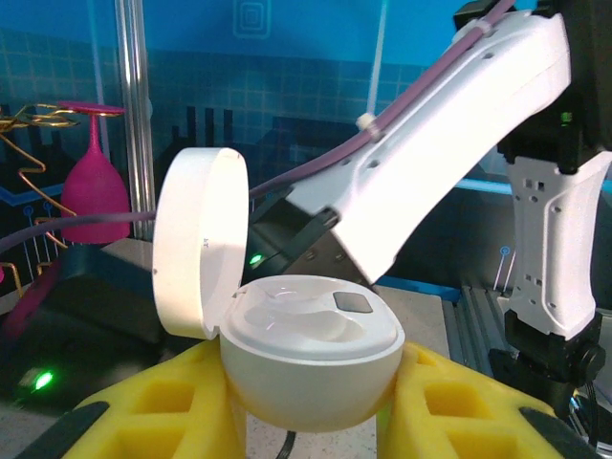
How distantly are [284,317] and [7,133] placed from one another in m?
0.699

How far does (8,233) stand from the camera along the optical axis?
1.958 ft

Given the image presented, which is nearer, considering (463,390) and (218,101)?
(463,390)

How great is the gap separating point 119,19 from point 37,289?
0.766 meters

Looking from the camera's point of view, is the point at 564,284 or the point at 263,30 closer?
the point at 564,284

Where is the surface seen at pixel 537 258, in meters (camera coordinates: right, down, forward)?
(0.211, 0.027, 0.336)

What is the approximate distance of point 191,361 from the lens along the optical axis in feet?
0.247

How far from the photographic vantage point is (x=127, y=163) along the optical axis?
82.6 centimetres

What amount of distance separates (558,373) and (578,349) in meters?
0.036

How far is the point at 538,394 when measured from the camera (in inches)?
16.49

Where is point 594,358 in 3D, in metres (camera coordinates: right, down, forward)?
(0.295, 0.132, 0.377)

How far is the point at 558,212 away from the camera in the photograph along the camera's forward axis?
0.977 ft

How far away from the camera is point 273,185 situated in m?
0.233

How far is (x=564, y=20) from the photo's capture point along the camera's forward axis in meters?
0.206

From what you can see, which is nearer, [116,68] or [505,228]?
[505,228]

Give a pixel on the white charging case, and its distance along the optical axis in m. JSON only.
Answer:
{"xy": [311, 354], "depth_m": 0.064}

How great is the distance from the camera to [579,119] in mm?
243

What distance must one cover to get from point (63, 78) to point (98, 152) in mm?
291
